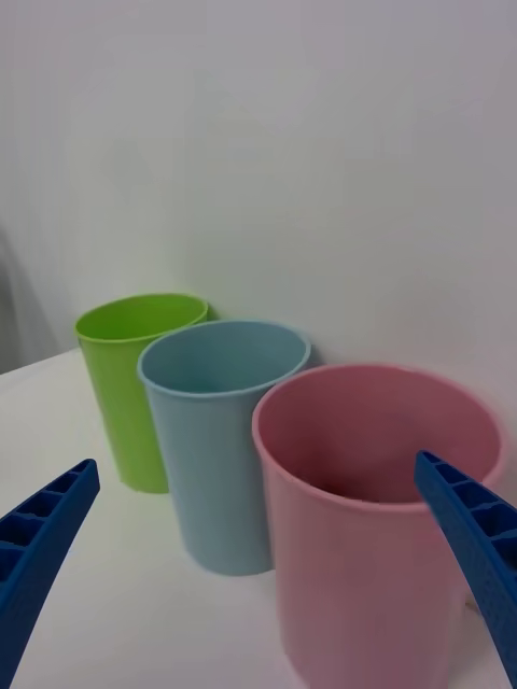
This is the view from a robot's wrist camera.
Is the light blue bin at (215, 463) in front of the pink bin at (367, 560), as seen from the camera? Nope.
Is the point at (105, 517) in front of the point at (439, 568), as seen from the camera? Nope.
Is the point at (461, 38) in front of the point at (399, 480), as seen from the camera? Yep.
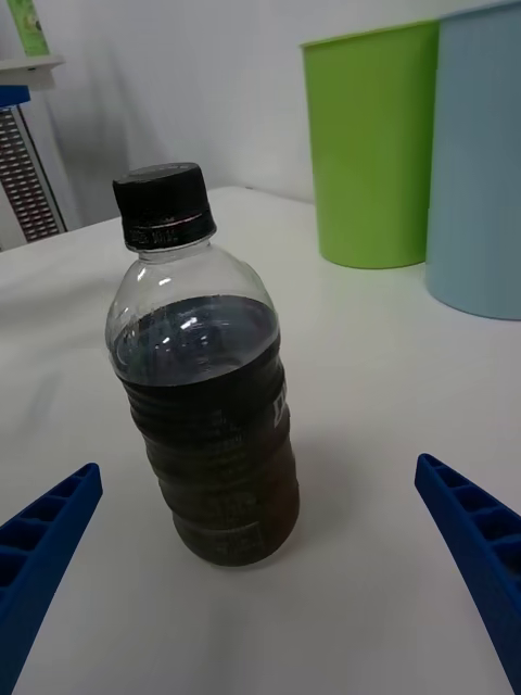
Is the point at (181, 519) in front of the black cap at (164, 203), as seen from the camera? Nope.
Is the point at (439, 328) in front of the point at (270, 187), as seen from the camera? Yep.
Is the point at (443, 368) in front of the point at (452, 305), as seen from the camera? Yep.
